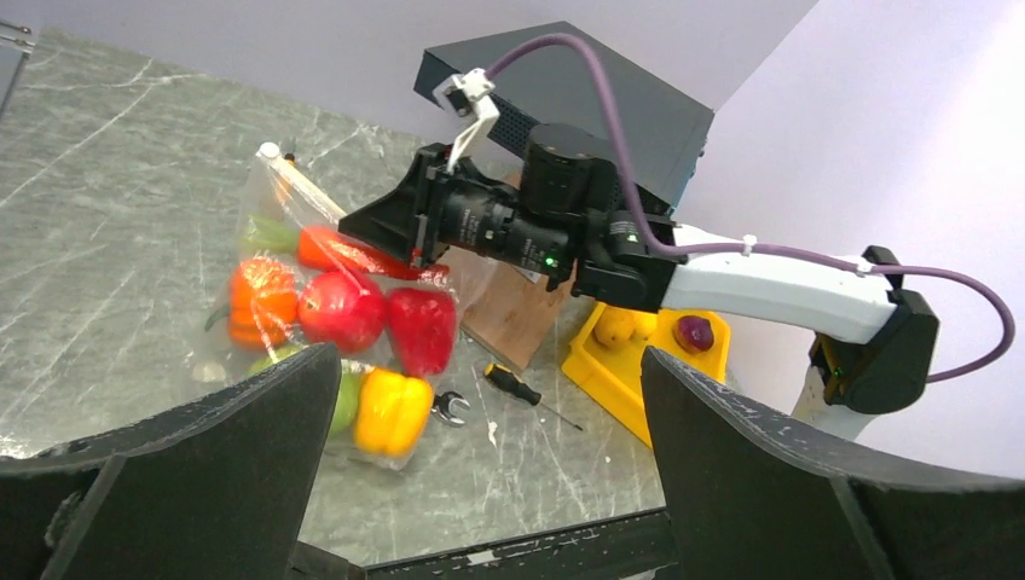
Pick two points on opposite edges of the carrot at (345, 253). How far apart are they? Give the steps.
Actual span ≈ 18.4 cm
Opposite edges: (248, 229), (436, 276)
Span in the image = √((436 - 248)² + (276 - 229)²) = 194 px
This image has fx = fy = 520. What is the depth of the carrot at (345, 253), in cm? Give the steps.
Depth = focal length × actual span / span in the image = 520 × 18.4 / 194 = 49.3 cm
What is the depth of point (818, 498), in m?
0.063
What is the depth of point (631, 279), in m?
0.407
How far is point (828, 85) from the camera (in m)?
0.944
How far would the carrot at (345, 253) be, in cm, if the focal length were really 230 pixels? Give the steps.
Depth = focal length × actual span / span in the image = 230 × 18.4 / 194 = 21.8 cm
